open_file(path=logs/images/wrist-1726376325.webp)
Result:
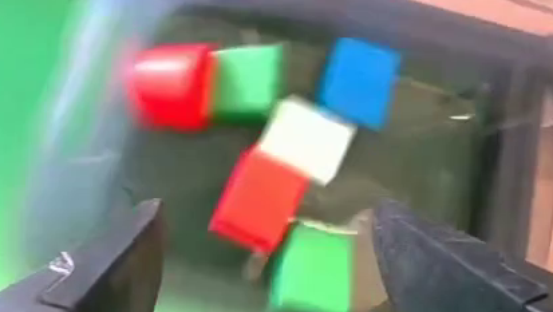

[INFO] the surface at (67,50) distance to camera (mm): 210
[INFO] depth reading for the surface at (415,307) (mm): 91
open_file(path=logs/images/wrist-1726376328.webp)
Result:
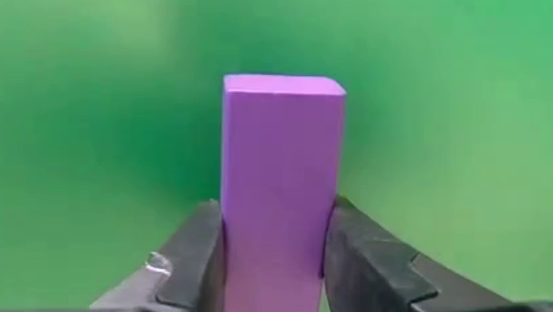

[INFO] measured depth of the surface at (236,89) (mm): 86
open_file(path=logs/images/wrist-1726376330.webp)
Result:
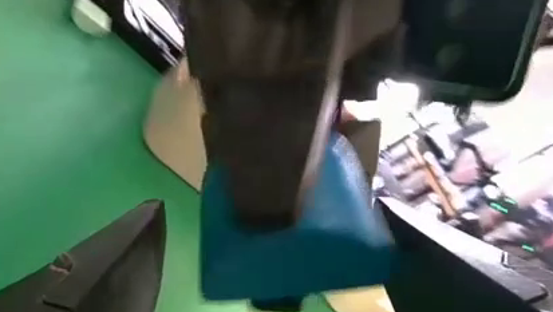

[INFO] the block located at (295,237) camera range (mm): 90
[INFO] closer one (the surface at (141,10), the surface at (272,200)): surface at (272,200)
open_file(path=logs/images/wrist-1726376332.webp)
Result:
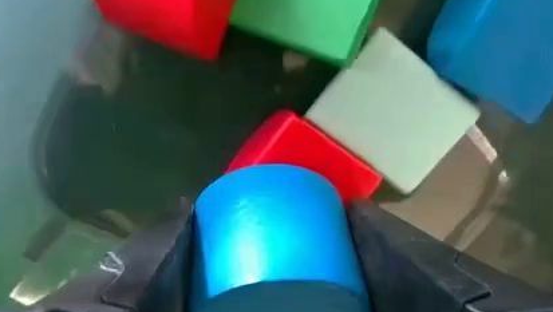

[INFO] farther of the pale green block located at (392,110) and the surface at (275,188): pale green block located at (392,110)
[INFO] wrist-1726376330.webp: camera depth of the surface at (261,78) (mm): 90
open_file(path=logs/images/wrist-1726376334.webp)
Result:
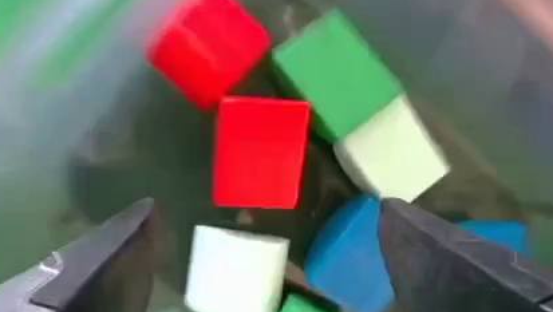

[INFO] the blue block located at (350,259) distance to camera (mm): 157
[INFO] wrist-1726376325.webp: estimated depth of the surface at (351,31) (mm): 234
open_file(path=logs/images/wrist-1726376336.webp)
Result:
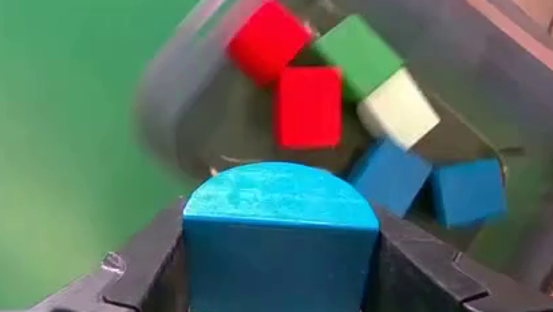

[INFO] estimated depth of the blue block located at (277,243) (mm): 89
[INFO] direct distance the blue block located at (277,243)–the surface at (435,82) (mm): 215
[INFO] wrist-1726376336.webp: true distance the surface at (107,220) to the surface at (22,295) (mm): 57
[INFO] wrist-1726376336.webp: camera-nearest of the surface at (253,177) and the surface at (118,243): surface at (253,177)
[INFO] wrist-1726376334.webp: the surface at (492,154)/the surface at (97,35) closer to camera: surface at (97,35)
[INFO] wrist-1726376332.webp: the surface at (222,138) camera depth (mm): 135
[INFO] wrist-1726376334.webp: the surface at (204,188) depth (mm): 171
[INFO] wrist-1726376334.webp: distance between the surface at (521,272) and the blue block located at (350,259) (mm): 87
